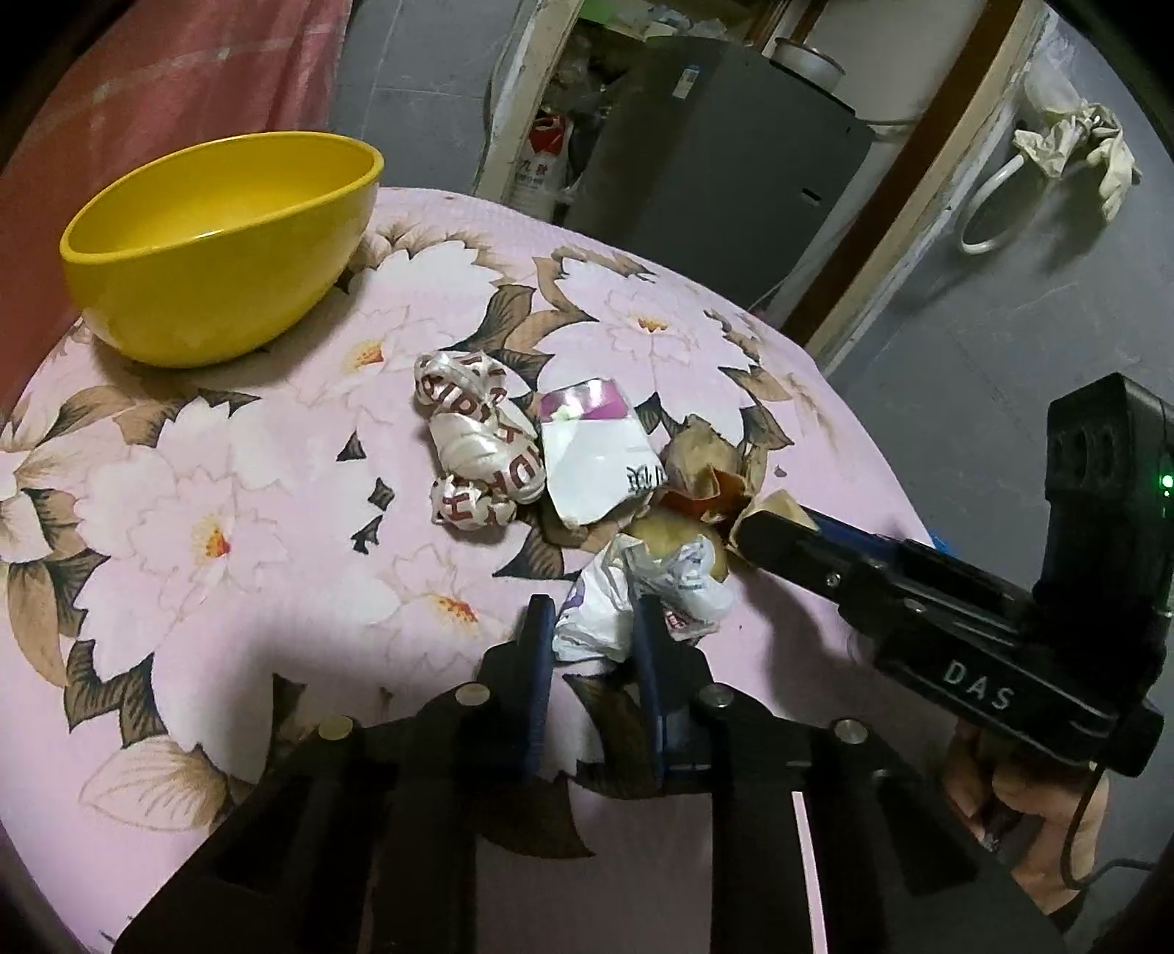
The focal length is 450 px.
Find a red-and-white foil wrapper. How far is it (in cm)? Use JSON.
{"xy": [486, 445], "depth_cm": 12.2}
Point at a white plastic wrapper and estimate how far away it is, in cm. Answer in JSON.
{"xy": [593, 627], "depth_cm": 11.7}
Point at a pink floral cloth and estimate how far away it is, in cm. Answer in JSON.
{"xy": [226, 564], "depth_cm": 8.9}
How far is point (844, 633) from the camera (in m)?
0.149
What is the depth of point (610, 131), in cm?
99.4
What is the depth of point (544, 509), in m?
0.141
